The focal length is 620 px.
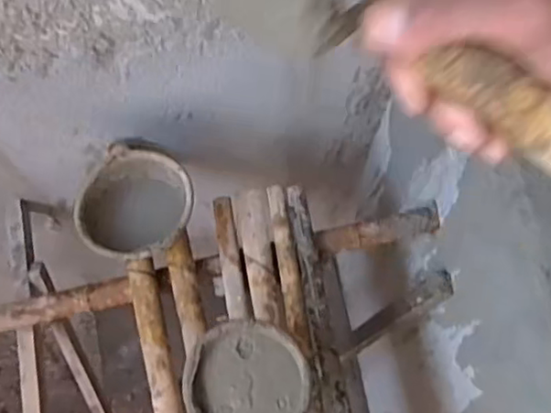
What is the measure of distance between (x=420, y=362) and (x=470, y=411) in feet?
1.193

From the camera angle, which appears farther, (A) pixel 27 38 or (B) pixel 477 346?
(B) pixel 477 346

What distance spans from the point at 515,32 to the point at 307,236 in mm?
1295

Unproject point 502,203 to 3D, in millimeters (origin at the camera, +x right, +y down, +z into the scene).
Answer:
(433, -5, 1192)

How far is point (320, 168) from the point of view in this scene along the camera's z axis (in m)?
2.211

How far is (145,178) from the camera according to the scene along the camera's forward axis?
1.430 meters

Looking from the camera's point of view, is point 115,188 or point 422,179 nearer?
point 115,188

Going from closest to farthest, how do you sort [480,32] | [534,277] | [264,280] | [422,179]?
[480,32] < [534,277] < [264,280] < [422,179]

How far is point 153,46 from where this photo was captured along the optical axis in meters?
1.305

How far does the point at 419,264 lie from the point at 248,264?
54.0 cm

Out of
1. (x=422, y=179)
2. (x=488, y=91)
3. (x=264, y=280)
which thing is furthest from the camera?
(x=422, y=179)

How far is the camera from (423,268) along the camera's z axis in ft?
5.728

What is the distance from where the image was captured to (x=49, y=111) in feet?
4.702

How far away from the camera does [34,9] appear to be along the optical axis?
1.142 m

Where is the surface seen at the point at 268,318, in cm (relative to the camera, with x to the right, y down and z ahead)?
(-1.6, 26.5, 147.5)

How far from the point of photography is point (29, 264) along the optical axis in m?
1.689

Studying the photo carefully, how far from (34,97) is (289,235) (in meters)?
0.673

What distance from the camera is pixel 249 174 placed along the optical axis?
2033 millimetres

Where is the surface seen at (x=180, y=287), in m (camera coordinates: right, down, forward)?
(-0.225, 0.192, 1.473)

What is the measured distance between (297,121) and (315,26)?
1731 millimetres

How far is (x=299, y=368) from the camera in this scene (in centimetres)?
127.5

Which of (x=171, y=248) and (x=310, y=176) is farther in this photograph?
(x=310, y=176)

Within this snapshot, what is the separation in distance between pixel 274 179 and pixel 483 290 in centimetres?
89.5
